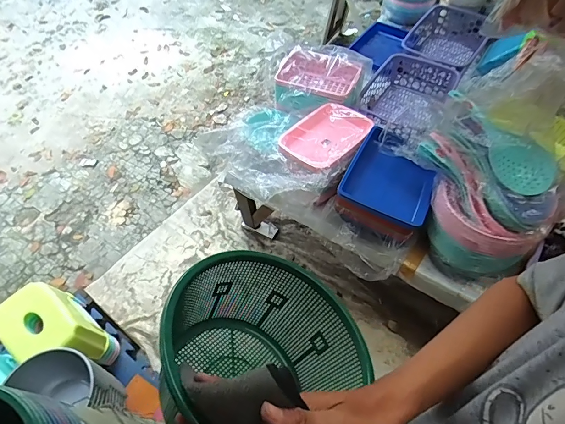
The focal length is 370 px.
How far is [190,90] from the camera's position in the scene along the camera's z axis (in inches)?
93.36

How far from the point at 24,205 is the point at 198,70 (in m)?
1.318

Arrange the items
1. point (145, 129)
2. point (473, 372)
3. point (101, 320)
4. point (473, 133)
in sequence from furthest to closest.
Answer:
point (145, 129), point (101, 320), point (473, 133), point (473, 372)

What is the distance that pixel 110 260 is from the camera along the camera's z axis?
166.9 centimetres

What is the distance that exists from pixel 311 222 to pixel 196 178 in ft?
2.973

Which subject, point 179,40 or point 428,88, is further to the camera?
point 179,40

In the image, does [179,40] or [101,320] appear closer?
[101,320]

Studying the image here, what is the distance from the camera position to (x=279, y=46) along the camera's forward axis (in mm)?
1357

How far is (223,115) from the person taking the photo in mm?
2228

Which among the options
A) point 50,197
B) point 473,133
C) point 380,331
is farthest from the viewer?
point 50,197

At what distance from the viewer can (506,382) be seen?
0.298 meters

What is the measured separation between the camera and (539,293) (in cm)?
37.2

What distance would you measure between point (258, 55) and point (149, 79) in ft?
2.420

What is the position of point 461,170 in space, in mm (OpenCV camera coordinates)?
(468, -108, 965)

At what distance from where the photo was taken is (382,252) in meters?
1.155

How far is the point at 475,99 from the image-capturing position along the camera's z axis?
0.921 metres

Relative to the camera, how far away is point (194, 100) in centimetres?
232.5

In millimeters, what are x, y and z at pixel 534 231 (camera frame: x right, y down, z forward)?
(608, 47, 889)

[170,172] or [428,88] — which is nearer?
[428,88]

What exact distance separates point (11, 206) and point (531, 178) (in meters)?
2.208

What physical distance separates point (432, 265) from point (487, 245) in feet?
0.657

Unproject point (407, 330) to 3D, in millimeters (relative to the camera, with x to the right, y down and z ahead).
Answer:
(487, 461, 1412)

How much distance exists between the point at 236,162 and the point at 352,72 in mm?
574
